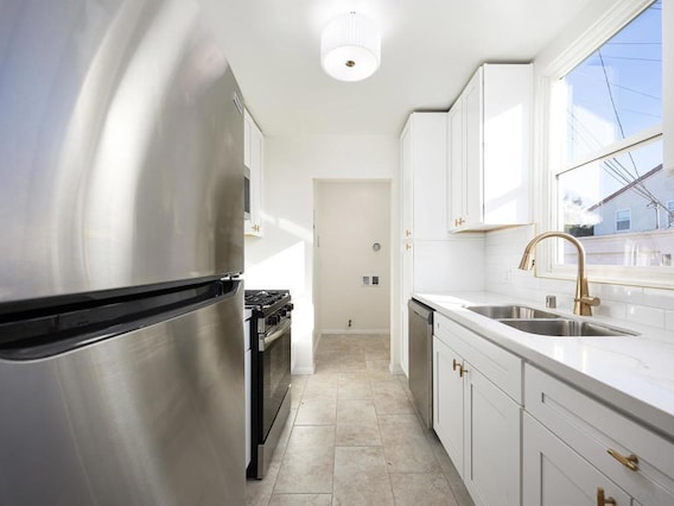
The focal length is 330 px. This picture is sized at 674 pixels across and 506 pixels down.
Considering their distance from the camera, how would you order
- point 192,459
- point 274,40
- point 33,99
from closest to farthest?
point 33,99 → point 192,459 → point 274,40

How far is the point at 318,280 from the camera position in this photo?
442 cm

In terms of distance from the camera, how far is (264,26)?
1.83m

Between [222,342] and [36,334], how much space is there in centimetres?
37

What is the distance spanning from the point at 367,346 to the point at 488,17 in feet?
12.0

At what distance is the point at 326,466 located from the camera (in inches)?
73.4

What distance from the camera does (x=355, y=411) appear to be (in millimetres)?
2505

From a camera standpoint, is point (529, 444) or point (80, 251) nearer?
point (80, 251)

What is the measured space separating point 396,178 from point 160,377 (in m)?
3.25

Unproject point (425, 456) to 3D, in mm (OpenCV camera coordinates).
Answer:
(532, 1217, 1933)

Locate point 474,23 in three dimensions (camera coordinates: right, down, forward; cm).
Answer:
(75, -125, 176)

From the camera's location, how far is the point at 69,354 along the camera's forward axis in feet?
1.05

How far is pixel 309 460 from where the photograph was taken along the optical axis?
6.31ft

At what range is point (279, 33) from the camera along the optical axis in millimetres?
1883

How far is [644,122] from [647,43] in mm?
353

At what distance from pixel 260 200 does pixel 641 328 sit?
292cm

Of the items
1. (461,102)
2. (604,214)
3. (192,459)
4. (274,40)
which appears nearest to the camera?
(192,459)

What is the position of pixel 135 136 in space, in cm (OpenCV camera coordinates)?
(-25, -15, 41)

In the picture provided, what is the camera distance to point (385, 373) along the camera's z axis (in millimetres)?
3322

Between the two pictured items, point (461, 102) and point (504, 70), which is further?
point (461, 102)

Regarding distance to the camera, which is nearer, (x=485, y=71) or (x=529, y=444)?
(x=529, y=444)

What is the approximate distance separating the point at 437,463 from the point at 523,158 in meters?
1.96

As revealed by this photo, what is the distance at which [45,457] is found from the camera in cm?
30
